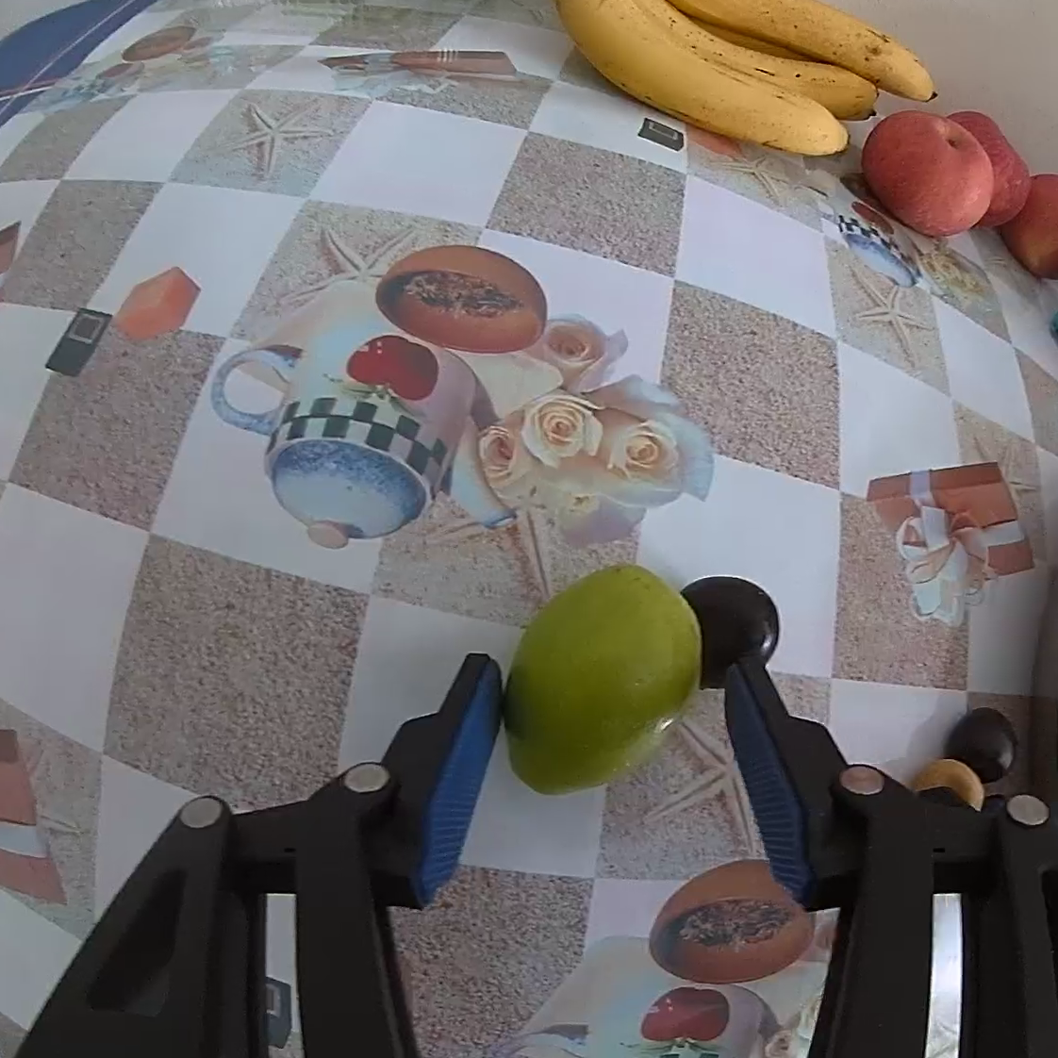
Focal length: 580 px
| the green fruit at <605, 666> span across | 3.5 cm |
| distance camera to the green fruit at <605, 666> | 10.9 cm |
